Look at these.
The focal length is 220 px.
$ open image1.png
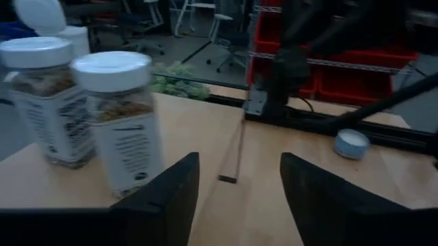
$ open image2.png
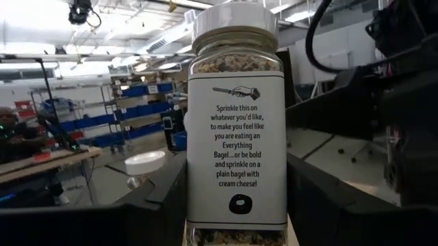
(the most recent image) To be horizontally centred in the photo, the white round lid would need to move right.
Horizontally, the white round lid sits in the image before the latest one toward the left.
